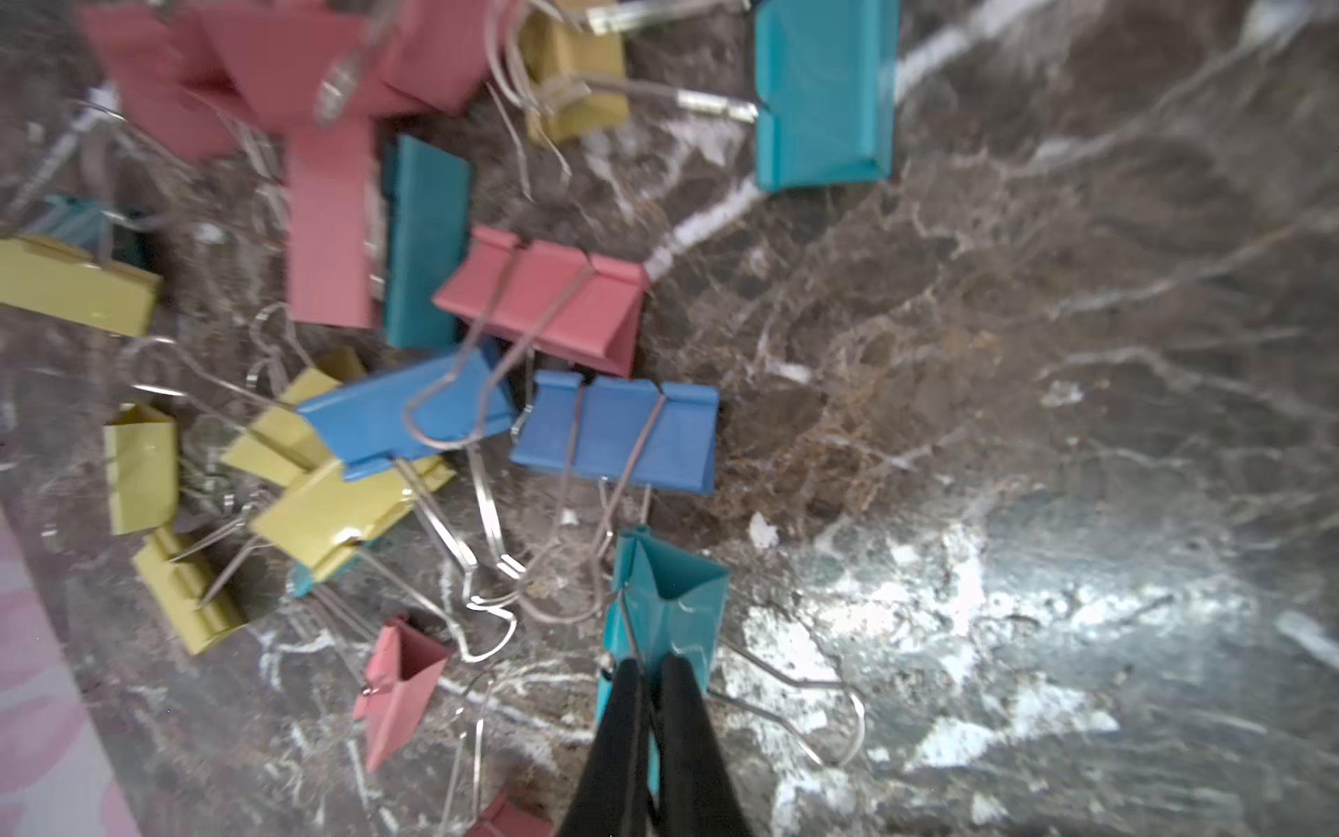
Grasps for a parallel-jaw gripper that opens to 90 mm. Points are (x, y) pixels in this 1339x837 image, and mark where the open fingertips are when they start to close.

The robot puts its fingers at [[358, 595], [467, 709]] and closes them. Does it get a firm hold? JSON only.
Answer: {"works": true}

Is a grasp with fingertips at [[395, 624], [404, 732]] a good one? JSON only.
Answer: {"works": false, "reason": "too_narrow"}

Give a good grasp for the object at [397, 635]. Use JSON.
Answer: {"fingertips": [[357, 639], [444, 722]]}

